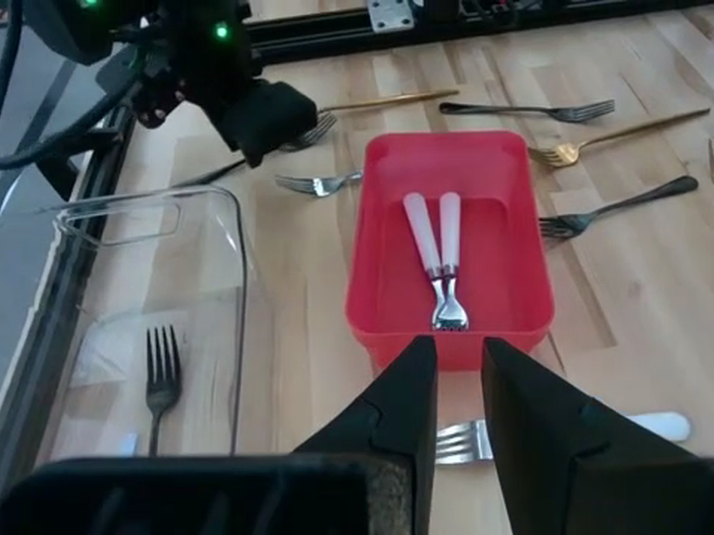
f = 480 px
Suppose a tracker confused the two and placed the white handle at (417, 213) at the black fork at (162, 342)'s location. In the image, is its error toward the left or right?
A: left
B: right
A
If the white handle at (417, 213) were moved slightly leftward in the frame, would it get farther from the black fork at (162, 342) in the image?
A: no
B: yes
A
